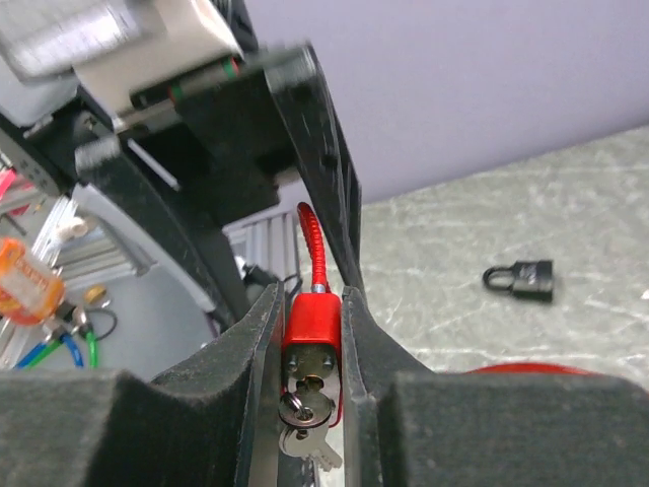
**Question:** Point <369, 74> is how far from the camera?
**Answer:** 67.2 cm

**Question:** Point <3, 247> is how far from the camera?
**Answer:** 74.0 cm

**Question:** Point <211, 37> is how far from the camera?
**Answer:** 16.2 cm

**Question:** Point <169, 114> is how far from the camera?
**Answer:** 18.1 cm

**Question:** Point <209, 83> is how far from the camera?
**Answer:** 17.1 cm

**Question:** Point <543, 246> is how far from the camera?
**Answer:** 62.6 cm

